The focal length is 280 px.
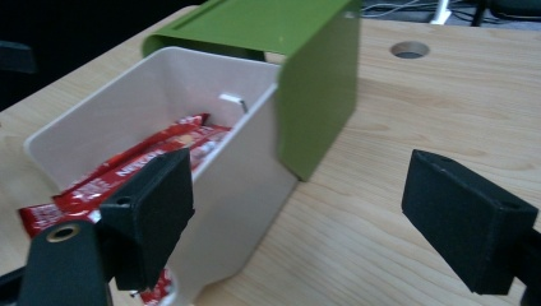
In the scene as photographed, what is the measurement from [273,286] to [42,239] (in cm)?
17.1

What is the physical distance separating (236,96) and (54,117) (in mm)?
372

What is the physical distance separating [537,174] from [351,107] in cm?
16.3

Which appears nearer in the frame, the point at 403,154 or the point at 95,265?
the point at 95,265

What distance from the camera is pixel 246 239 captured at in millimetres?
204

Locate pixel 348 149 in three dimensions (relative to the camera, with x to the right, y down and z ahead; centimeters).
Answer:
(7.9, -0.3, 27.7)

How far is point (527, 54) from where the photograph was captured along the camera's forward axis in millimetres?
332

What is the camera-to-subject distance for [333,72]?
22.8 cm

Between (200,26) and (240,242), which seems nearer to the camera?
(240,242)

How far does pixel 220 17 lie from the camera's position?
0.796 feet

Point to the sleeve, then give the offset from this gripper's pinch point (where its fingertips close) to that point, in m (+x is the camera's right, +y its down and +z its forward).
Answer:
[319, 82], offset (0.029, -0.060, 0.100)

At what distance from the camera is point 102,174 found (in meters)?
0.21

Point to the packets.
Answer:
(129, 170)

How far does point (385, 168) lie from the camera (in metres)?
0.25

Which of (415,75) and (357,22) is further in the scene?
(415,75)

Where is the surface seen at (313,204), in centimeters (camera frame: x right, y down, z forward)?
(3.8, 4.5, 24.1)

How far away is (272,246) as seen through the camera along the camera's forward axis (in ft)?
0.73

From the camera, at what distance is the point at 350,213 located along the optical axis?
0.23 meters

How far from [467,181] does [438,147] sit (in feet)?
0.71
